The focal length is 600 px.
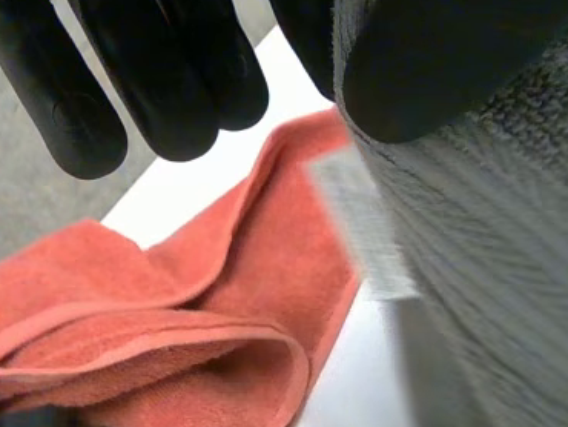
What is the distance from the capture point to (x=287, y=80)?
0.571m

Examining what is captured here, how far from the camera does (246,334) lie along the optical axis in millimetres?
295

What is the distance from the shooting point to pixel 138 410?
28.8cm

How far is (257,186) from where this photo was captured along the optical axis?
0.432 metres

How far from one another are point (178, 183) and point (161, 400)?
331 mm

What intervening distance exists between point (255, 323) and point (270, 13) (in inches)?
19.02

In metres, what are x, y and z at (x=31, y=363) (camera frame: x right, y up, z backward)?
(-0.129, -0.077, -0.307)

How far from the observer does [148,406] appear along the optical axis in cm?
28.7

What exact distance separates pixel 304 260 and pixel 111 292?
0.123 m

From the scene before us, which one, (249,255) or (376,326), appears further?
(249,255)

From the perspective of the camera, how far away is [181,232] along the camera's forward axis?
1.500ft

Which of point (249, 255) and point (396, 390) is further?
point (249, 255)

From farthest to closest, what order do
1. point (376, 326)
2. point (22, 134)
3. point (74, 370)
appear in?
point (22, 134) > point (376, 326) > point (74, 370)

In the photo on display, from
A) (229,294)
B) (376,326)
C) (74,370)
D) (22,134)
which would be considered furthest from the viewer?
(22,134)

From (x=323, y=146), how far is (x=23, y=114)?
1.162 feet

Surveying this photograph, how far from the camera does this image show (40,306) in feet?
1.129

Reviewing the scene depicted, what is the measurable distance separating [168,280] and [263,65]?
308mm

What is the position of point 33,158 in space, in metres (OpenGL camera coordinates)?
(-0.268, 0.058, -0.626)

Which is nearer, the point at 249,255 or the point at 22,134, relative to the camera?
the point at 249,255

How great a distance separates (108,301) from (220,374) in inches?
3.46

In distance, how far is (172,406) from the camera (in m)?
0.287

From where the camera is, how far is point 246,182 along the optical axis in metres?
0.432

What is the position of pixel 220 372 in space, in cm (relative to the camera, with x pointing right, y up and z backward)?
(-3.3, -8.1, -31.6)
